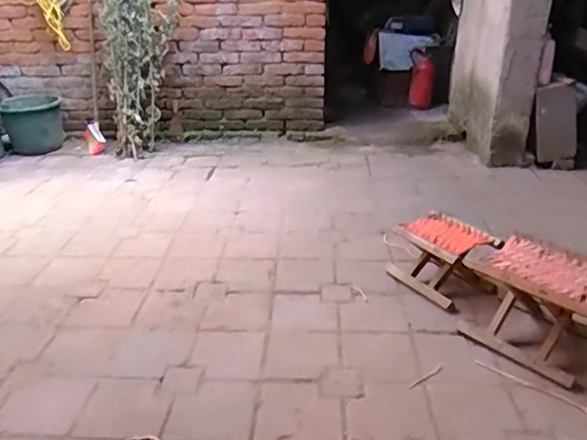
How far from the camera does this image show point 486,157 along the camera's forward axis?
2.793 meters

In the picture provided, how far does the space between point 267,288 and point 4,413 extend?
0.812 metres

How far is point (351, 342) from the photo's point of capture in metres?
1.478

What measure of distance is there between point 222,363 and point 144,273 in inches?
23.21

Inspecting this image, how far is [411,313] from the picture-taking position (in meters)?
1.620

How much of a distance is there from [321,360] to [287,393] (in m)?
0.152

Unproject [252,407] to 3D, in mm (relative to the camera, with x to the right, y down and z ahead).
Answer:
(-96, 442, 1241)

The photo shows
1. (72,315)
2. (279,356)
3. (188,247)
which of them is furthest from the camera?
(188,247)

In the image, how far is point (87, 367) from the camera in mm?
1393

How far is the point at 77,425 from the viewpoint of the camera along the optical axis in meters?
1.203

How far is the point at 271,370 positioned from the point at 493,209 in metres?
1.469

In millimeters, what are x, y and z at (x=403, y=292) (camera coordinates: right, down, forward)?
(364, 241, 1741)

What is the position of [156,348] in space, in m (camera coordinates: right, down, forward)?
(-0.380, 0.356, 1.462)

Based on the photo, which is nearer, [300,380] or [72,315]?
[300,380]

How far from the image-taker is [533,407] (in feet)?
4.109

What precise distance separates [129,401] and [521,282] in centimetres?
101.0

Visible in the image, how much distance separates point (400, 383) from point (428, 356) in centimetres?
13.2

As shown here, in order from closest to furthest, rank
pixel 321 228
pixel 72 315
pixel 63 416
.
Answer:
pixel 63 416, pixel 72 315, pixel 321 228

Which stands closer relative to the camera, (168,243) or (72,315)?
(72,315)

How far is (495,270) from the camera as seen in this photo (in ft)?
4.474

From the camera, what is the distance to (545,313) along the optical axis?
1525 millimetres

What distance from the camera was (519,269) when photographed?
1.379 metres

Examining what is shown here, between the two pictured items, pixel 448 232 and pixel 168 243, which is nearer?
pixel 448 232
